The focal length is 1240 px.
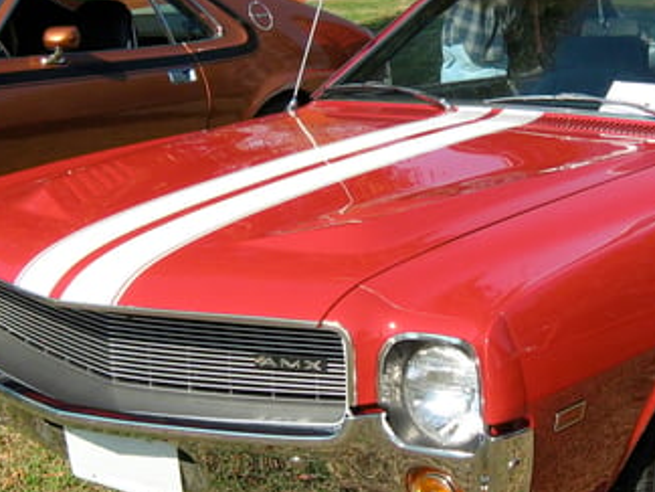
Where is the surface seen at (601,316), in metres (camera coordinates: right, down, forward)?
(0.55, 0.14, 2.48)

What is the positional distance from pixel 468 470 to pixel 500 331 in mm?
269

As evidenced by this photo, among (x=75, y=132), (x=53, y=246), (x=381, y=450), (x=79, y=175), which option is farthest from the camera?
(x=75, y=132)

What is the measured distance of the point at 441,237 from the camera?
265cm

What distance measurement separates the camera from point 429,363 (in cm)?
235

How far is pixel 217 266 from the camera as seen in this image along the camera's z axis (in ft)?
8.55

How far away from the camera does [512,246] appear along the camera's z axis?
102 inches

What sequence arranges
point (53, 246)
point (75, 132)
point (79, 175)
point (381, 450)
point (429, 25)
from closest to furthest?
point (381, 450) → point (53, 246) → point (79, 175) → point (429, 25) → point (75, 132)

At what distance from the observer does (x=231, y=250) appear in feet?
8.78

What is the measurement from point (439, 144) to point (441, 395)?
49.2 inches

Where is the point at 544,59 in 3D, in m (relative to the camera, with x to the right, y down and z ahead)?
(0.69, -0.59, 3.89)

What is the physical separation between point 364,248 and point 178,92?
3.58 meters

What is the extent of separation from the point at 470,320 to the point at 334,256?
1.33 ft

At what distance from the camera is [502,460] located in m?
2.29

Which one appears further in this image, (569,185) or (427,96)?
(427,96)

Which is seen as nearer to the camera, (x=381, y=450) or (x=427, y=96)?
(x=381, y=450)

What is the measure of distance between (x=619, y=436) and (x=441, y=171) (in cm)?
93

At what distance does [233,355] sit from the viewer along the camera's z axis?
257 centimetres

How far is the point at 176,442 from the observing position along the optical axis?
2.58 meters

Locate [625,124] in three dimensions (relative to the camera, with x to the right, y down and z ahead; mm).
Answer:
(856, -349, 3522)

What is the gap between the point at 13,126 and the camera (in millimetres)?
5421

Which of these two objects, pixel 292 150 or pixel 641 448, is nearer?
pixel 641 448

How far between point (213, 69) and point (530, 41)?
2.57 m
